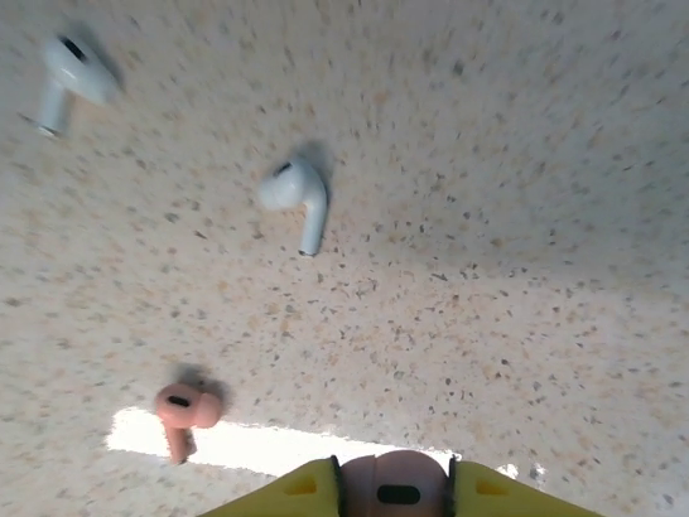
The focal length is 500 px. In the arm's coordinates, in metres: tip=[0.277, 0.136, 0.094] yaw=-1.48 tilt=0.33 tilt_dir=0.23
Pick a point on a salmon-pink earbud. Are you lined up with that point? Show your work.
Salmon-pink earbud: pixel (184, 409)
Where the gripper would land: (397, 491)
Gap right in the image ≈ -0.078 m
Gap up in the image ≈ -0.010 m (measured parallel to the ground, though from here the point appears above the landing spot)
Image right, in the arm's axes = (cos(yaw), sin(yaw)) = (cos(-1.48), sin(-1.48)) = (0.091, -0.996)
Image up, in the arm's axes = (-sin(yaw), cos(yaw)) = (0.996, 0.091)
Move = gap right × image right + gap up × image up = -0.078 × (0.091, -0.996) + (-0.010) × (0.996, 0.091) = (-0.017, 0.077) m
New position = tip + move = (0.277, 0.136) + (-0.017, 0.077) = (0.260, 0.213) m
Distance to move = √((-0.017)² + 0.077²) = 0.079 m
Lined up (within 0.02 m)? 0.079 ≥ 0.02, so no
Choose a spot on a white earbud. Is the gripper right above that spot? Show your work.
White earbud: pixel (294, 183)
Where the gripper would land: (397, 491)
Gap right in the image ≈ -0.035 m
Gap up in the image ≈ 0.065 m
Image right, in the arm's axes = (cos(yaw), sin(yaw)) = (cos(-1.48), sin(-1.48)) = (0.091, -0.996)
Image up, in the arm's axes = (-sin(yaw), cos(yaw)) = (0.996, 0.091)
Move = gap right × image right + gap up × image up = -0.035 × (0.091, -0.996) + 0.065 × (0.996, 0.091) = (0.062, 0.041) m
New position = tip + move = (0.277, 0.136) + (0.062, 0.041) = (0.339, 0.177) m
Distance to move = √(0.062² + 0.041²) = 0.074 m
Lined up (within 0.02 m)? 0.074 ≥ 0.02, so no
